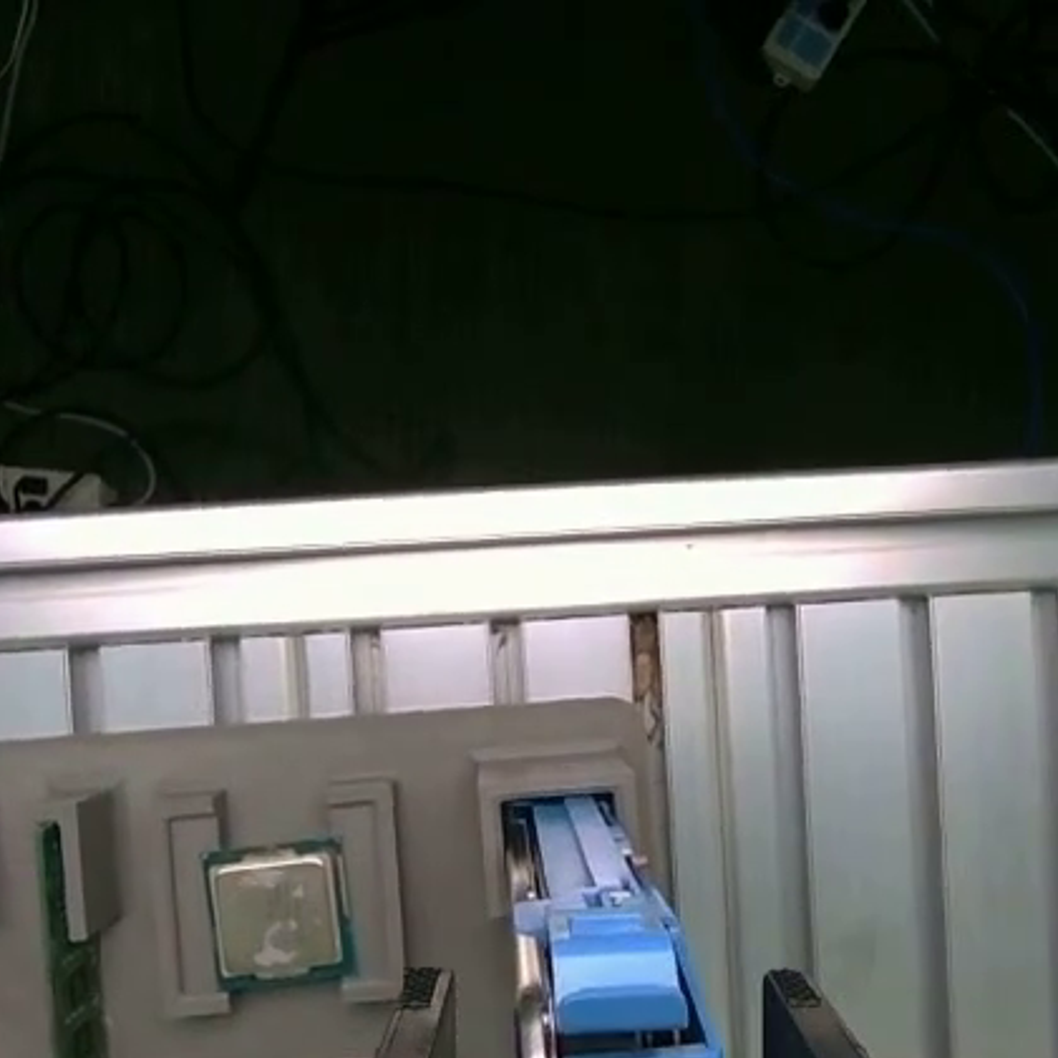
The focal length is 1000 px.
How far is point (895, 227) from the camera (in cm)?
113.1
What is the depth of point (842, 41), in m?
1.124
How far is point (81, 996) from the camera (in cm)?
26.0
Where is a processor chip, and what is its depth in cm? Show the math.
Location: (278, 905)
Endpoints: (271, 849), (287, 981)
Span in the image = sqrt((287 - 271)^2 + (981 - 849)^2) = 133 px
Actual span: about 3.6 cm
Distance from the camera = focal length * actual span / span in the image = 1000 * 3.6 / 133 = 27.1 cm
